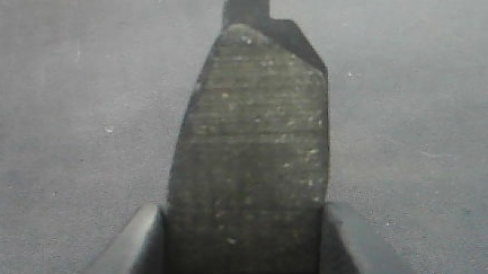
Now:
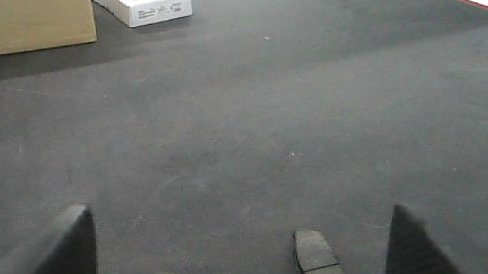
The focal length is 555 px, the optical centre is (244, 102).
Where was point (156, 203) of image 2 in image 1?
hidden
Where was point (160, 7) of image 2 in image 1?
out of view
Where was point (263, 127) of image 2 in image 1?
[320, 44]
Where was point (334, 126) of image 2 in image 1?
[395, 47]
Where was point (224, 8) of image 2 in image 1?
out of view
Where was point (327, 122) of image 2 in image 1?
[388, 42]
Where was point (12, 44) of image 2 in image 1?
out of view
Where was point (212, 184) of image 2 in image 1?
hidden
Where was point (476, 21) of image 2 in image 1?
out of view
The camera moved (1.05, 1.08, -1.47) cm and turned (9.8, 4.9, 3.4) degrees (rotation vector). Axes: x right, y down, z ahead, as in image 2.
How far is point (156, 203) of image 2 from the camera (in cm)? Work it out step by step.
In image 1: hidden, so can't triangulate
Depth by eye ≈ 58.6 cm
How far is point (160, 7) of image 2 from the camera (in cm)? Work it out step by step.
In image 1: out of view, so can't triangulate
Depth by eye ≈ 114.1 cm
